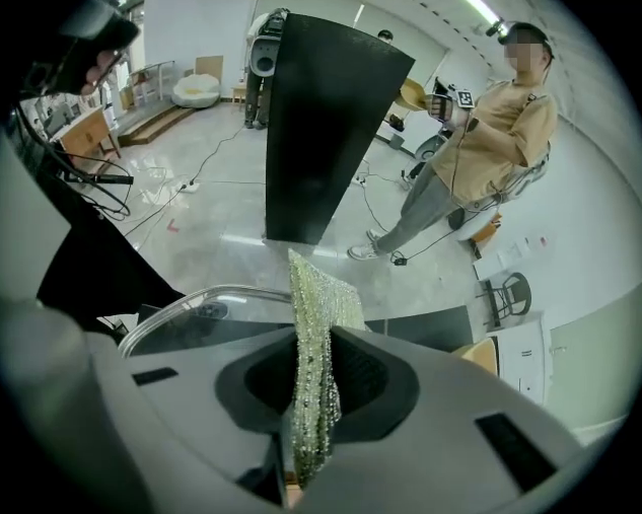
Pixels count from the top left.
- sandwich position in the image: not in this picture
- the surface at [413, 222] depth (from camera): 75.0 centimeters
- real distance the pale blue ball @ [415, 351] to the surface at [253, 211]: not visible
- viewer distance to the surface at [378, 255]: 116.6 centimeters
